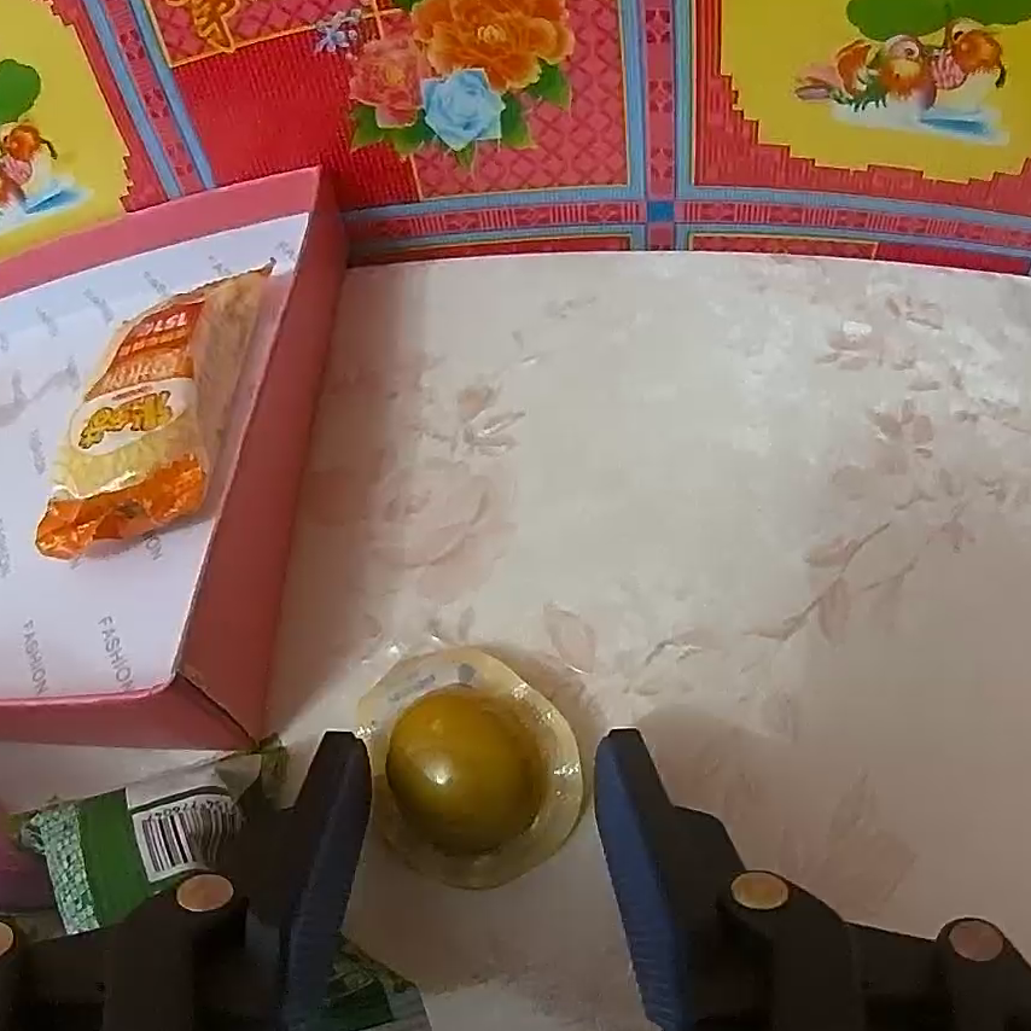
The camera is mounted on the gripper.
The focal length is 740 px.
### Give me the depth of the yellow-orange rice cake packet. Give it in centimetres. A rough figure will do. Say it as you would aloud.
Sixteen centimetres

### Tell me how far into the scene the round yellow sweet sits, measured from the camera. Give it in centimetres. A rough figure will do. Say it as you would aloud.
Twelve centimetres

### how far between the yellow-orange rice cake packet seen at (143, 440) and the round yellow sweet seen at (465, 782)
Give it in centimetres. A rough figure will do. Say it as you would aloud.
Eleven centimetres

